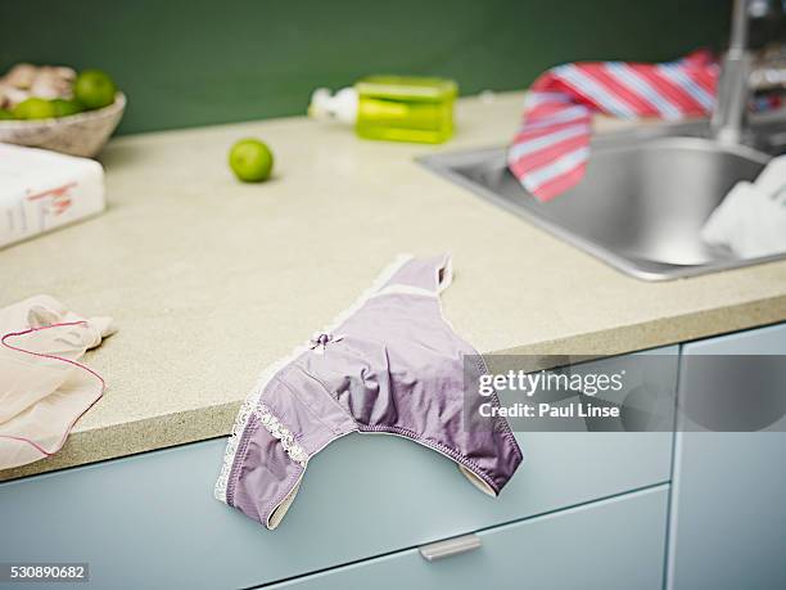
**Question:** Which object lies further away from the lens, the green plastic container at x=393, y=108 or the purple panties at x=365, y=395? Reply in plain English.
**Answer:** Of the green plastic container at x=393, y=108 and the purple panties at x=365, y=395, the more remote from the camera is the green plastic container.

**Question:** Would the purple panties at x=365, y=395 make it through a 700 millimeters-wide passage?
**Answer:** yes

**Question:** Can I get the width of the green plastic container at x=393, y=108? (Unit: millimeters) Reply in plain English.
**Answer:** From the image, the width of the green plastic container at x=393, y=108 is estimated at 90 millimeters.

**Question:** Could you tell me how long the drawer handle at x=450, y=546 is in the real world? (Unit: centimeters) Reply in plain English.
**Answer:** The estimate for the length of the drawer handle at x=450, y=546 is 6.1 centimeters.

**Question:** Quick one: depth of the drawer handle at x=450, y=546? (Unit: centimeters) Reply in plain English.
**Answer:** Looking through the camera, the drawer handle at x=450, y=546 is about 152.2 centimeters away.

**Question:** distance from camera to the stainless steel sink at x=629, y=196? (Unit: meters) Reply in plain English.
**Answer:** The estimated depth of the stainless steel sink at x=629, y=196 from the camera is 2.123 meters.

